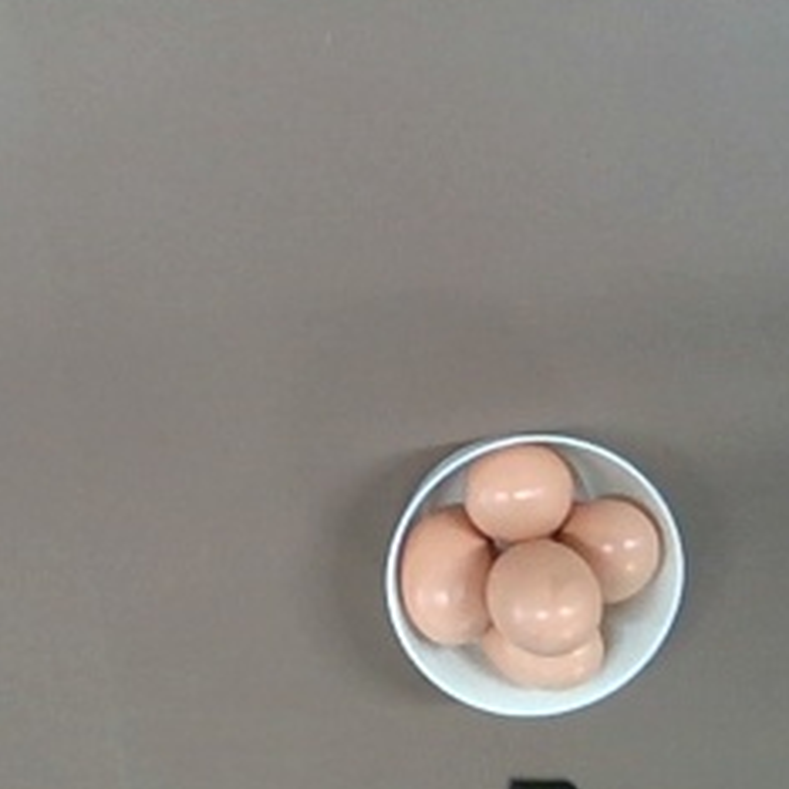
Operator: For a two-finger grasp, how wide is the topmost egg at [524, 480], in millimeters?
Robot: 43
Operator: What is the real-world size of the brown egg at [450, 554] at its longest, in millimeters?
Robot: 53
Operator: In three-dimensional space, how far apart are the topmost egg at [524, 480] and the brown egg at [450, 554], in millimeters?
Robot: 43
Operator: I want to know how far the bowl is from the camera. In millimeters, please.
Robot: 531
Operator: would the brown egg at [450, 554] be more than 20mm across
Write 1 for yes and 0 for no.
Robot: 1
